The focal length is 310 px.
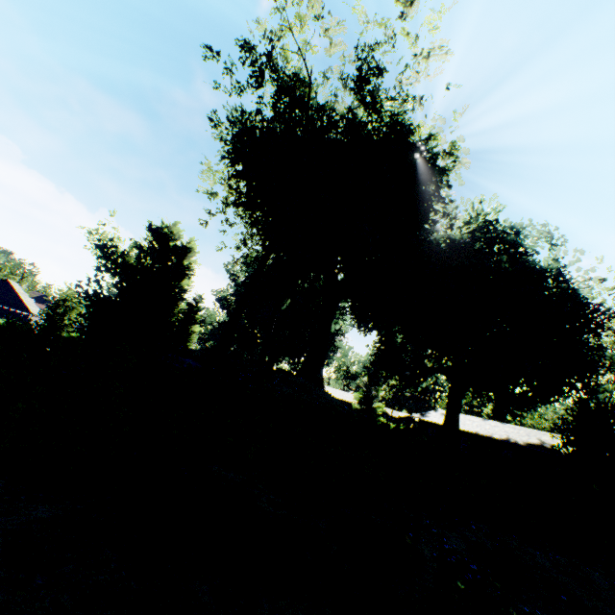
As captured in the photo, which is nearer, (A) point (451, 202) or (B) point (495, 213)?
(A) point (451, 202)

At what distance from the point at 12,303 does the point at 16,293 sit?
1.79 m

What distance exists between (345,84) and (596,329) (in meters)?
29.5

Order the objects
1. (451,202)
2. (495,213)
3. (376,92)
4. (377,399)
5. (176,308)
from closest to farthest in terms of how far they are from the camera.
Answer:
(376,92), (451,202), (495,213), (176,308), (377,399)

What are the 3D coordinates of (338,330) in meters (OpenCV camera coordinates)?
(5.84, 4.22, 57.47)

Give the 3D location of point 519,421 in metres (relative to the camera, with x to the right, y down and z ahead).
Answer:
(51.03, 27.43, 74.06)

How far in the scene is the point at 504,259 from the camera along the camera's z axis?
25844 mm

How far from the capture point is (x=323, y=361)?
101 feet

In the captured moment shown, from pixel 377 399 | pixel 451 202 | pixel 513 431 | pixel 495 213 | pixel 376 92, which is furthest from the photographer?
pixel 377 399

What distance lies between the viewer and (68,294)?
21.8 metres

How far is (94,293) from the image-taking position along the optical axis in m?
8.32

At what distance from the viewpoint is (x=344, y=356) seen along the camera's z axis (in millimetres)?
65000

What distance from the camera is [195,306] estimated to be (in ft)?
196

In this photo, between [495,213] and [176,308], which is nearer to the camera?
[495,213]

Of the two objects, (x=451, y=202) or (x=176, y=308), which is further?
(x=176, y=308)

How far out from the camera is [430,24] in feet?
48.7

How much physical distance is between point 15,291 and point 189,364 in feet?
224

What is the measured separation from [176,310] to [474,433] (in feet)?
153

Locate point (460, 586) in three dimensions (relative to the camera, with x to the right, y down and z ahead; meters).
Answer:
(2.64, 4.81, 5.29)

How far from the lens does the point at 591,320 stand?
87.5ft

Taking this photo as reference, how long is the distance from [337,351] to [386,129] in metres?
47.0

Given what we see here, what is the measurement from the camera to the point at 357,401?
78.7 meters

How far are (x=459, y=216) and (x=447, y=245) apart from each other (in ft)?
11.0
